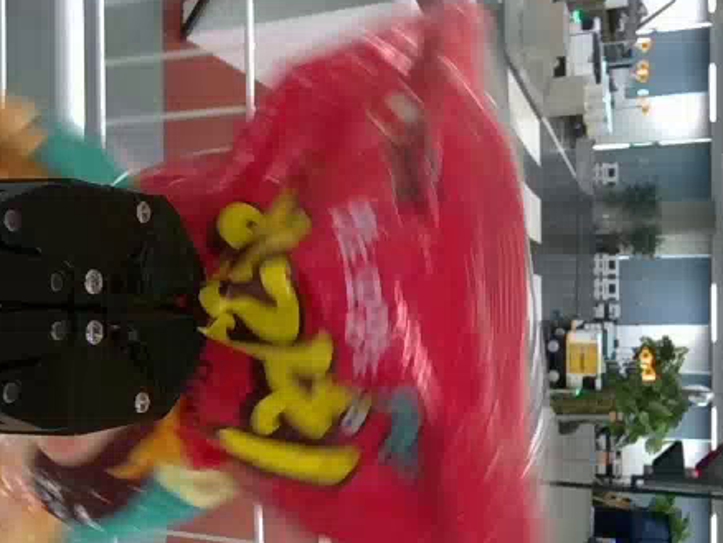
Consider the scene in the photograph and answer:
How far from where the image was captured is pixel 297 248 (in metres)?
0.150

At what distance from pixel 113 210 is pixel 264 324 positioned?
0.134ft

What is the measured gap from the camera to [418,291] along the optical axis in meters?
0.146

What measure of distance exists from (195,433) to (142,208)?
5.9 cm

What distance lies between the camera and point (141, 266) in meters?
0.141

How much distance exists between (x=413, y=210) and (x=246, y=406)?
63 mm

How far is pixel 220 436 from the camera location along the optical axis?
6.45 inches

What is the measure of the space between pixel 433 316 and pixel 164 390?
6.1cm

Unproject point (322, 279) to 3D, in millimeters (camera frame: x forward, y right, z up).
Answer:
(148, -8, -2)

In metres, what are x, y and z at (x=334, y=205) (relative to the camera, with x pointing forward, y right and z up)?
(0.148, -0.006, 0.015)

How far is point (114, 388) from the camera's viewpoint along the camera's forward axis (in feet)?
0.441

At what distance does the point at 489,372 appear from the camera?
144mm

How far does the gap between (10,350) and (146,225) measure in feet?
0.126

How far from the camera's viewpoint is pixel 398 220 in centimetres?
14.6

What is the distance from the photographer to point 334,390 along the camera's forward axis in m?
0.154

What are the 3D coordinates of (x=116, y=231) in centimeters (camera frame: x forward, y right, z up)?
(13.6, -4.9, 0.8)

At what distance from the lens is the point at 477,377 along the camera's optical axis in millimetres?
144

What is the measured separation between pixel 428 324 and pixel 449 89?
0.174 ft
